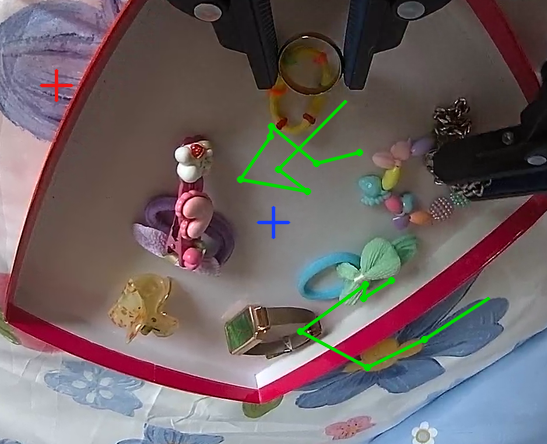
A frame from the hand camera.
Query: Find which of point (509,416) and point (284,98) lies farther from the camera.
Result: point (509,416)
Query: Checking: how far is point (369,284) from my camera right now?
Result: 20.3 cm
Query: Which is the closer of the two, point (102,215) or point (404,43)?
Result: point (404,43)
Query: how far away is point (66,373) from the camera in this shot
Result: 31.4 cm
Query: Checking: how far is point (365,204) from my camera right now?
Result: 17.5 cm
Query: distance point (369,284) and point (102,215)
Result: 15.0 cm
